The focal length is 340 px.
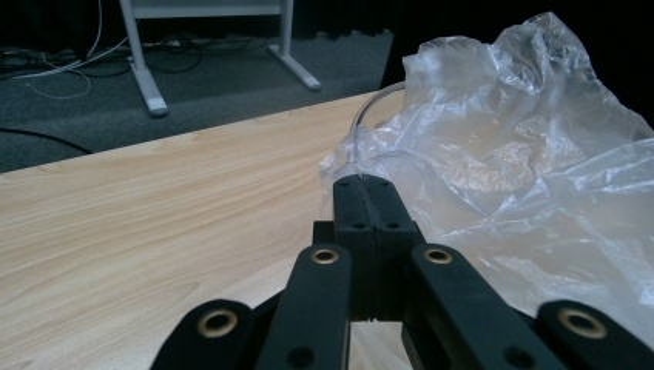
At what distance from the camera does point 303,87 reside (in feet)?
5.62

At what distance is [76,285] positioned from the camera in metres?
0.23

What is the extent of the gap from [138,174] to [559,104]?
0.32m

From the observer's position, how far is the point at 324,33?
2.21 m

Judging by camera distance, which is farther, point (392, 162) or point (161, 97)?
point (161, 97)

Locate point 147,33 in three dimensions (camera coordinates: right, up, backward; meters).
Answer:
(-0.932, 0.793, -1.729)

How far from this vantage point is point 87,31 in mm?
1491

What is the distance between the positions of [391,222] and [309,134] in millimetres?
317

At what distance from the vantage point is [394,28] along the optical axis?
2.46m

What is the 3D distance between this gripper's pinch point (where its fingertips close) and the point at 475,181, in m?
0.08

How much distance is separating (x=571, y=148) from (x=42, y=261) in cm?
33.4

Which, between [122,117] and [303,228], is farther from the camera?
[122,117]

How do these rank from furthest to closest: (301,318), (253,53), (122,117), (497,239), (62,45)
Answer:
1. (253,53)
2. (62,45)
3. (122,117)
4. (497,239)
5. (301,318)

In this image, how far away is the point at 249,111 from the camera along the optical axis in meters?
1.48

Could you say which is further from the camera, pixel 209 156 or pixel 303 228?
pixel 209 156

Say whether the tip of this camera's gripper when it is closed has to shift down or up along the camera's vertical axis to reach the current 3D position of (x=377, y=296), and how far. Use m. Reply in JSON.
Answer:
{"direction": "down", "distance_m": 0.020}

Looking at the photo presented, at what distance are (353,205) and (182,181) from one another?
260 mm

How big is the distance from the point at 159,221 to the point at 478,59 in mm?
258

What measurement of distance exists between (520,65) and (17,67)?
6.420 ft

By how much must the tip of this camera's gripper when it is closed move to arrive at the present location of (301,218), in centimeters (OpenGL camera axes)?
(-3.3, -2.3, -19.1)

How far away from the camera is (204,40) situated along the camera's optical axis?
1.88 metres

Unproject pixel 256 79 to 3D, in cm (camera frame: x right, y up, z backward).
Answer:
(-35.0, 53.4, -168.7)

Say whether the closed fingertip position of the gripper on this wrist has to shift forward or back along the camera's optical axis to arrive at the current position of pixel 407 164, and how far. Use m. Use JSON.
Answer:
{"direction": "forward", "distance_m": 0.037}

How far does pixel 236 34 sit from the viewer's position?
1.97 metres

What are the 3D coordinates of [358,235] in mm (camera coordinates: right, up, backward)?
(8, -12, -80)

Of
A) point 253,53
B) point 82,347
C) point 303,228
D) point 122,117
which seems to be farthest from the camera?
point 253,53

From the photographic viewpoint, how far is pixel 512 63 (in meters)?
0.16
